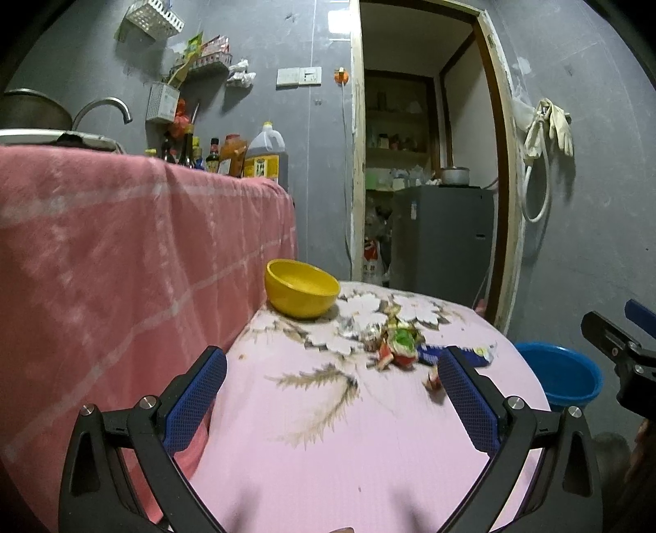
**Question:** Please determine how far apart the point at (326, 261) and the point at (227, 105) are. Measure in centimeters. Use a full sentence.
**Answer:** The Euclidean distance from the point at (326, 261) to the point at (227, 105) measures 75.0 centimeters.

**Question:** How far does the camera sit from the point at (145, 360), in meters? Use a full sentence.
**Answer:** Seen from the camera, the point at (145, 360) lies at a depth of 0.159 meters.

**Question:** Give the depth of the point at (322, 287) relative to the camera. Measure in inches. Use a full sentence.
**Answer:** The point at (322, 287) sits 19.8 inches from the camera.

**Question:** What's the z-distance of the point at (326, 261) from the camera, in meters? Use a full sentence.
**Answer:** The range from the camera to the point at (326, 261) is 0.914 meters.

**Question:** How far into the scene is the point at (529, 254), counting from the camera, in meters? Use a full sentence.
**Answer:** The point at (529, 254) lies at roughly 0.862 meters from the camera.

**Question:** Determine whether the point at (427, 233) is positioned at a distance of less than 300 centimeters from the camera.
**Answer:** Yes.

